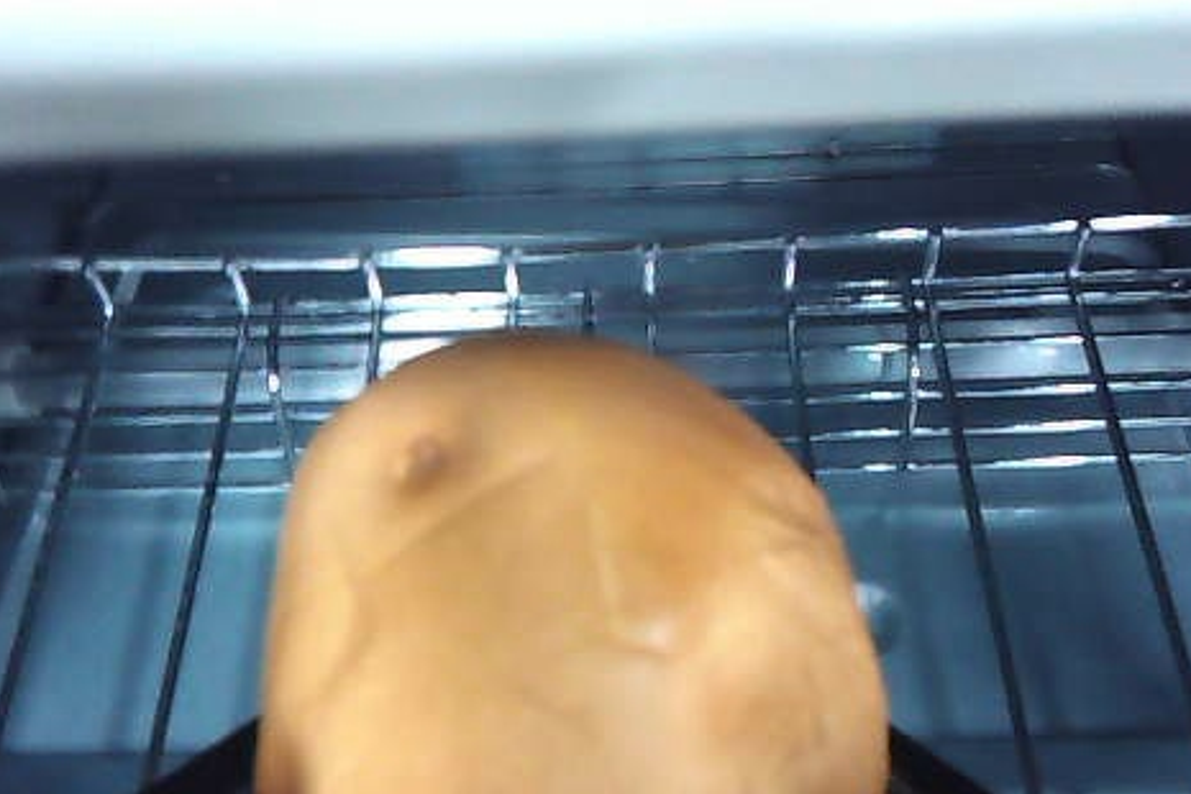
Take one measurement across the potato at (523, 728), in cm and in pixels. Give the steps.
Physical span ≈ 5.2 cm
Edges: (259, 728), (887, 728)
Span in pixels = 887 − 259 = 628 px
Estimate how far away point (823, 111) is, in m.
0.08
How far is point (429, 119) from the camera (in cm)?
8.1
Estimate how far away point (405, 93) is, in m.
0.08
